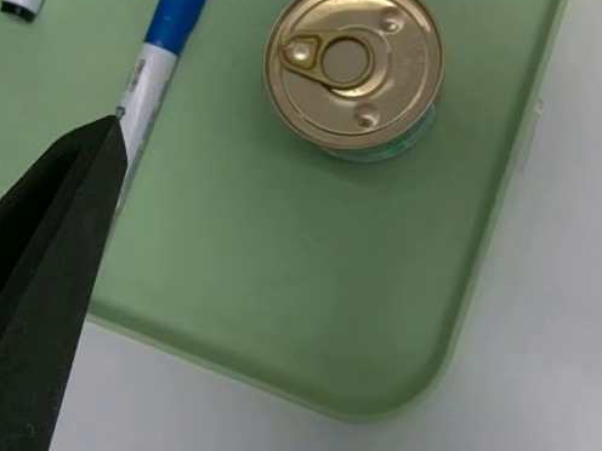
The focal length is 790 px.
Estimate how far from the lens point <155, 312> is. Point <155, 312> sits about 0.327 m away.
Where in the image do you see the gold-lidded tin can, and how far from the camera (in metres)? <353, 61>, 0.284 m
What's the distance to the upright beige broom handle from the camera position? No upright beige broom handle in view, so I can't say.
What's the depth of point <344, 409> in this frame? Somewhere near 0.306 m.
